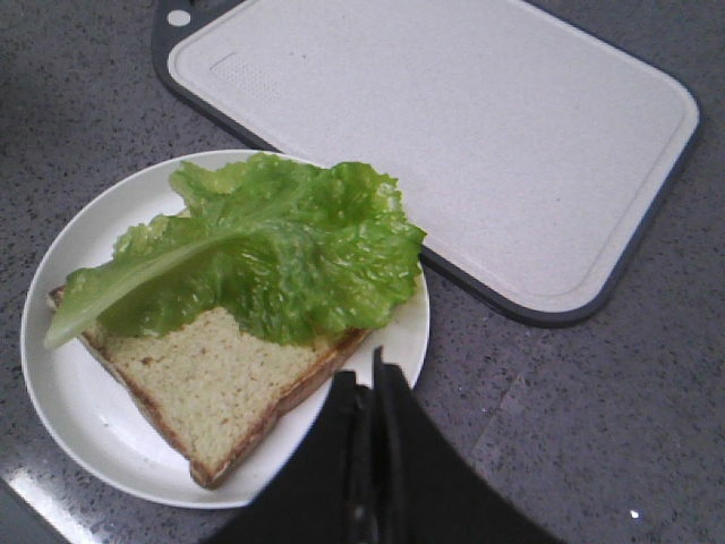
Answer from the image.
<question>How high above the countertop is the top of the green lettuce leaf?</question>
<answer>55mm</answer>
